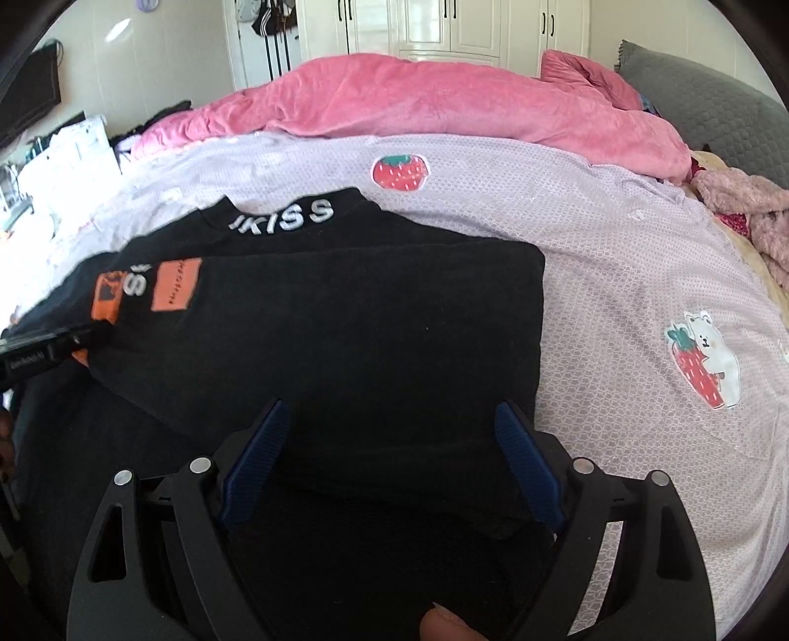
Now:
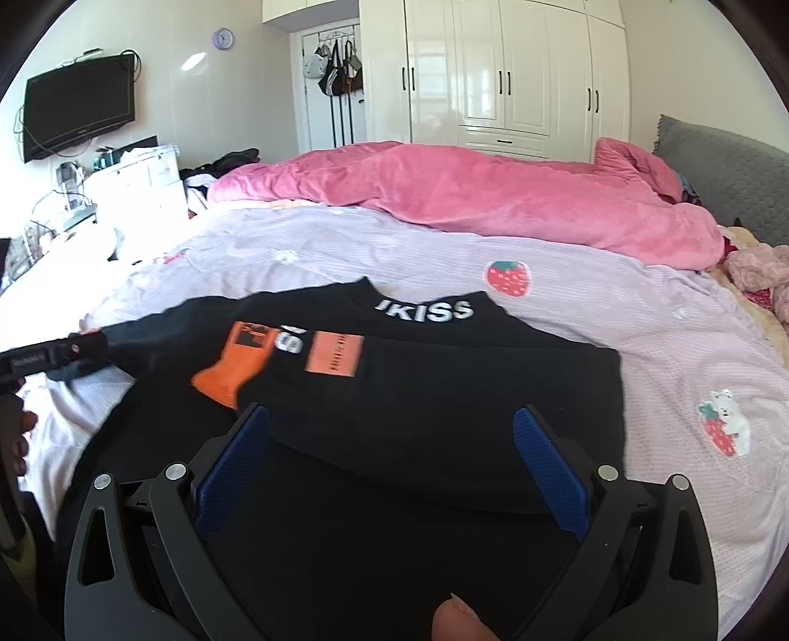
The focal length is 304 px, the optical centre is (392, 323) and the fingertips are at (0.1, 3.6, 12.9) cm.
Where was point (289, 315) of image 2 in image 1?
[149, 255]
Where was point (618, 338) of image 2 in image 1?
[543, 232]
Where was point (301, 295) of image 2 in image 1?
[166, 230]
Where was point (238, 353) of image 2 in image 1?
[101, 310]
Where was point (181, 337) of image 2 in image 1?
[66, 303]
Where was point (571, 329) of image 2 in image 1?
[473, 222]
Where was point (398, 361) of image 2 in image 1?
[229, 280]
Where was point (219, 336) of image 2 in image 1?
[91, 295]
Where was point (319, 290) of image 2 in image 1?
[182, 221]
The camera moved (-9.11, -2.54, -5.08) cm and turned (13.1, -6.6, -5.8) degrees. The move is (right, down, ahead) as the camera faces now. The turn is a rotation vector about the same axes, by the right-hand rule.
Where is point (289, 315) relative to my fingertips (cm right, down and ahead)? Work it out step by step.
In image 1: (149, 255)
Lens distortion: too large to triangulate
Depth by eye: about 29.1 cm
Right of the camera: about -10.3 cm
Down from the camera: about -0.8 cm
From the fingertips = (right, down, depth) - fingertips = (-10.3, -0.8, 29.1) - (0.1, 3.6, 12.9) = (-10.4, -4.4, 16.2) cm
Is that point where the fingertips would close? no
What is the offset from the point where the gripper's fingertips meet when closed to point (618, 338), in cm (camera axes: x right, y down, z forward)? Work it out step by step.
In image 1: (543, 232)
Lens distortion: too large to triangulate
Depth by eye: about 25.2 cm
Right of the camera: about 23.7 cm
Down from the camera: about 1.5 cm
From the fingertips = (right, down, depth) - fingertips = (23.7, 1.5, 25.2) - (0.1, 3.6, 12.9) = (23.6, -2.1, 12.3) cm
Is that point where the fingertips would close? no
